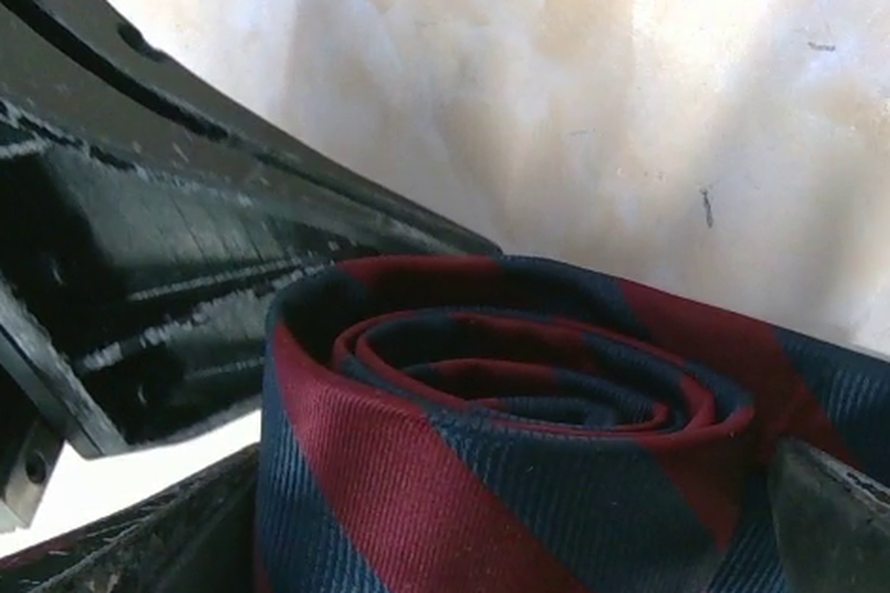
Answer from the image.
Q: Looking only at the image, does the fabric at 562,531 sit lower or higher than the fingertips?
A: The fabric at 562,531 is lower in the image.
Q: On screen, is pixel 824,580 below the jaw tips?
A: Yes.
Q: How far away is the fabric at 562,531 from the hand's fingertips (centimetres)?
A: Distance is 4.4 centimetres.
